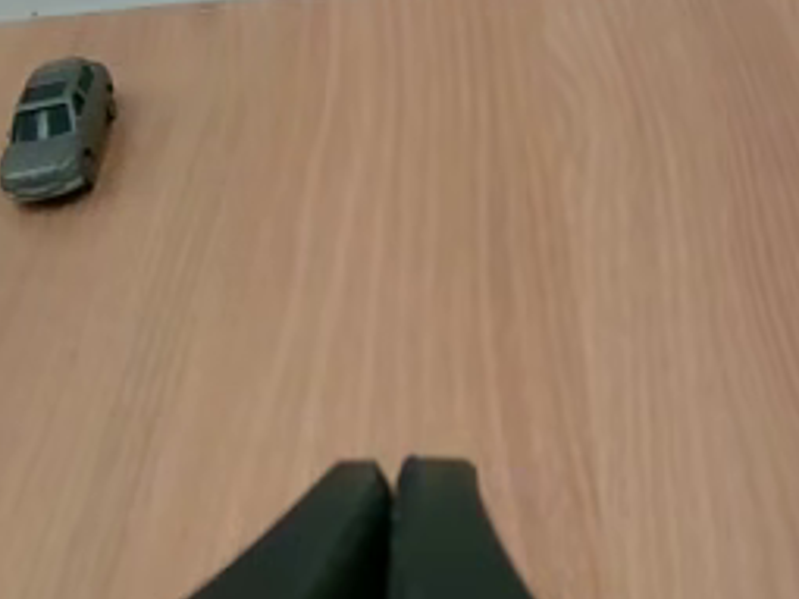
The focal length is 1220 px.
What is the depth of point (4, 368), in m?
0.32
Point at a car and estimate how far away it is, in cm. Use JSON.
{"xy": [64, 117], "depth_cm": 38.5}
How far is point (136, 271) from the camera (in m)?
0.35
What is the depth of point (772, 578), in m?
0.25
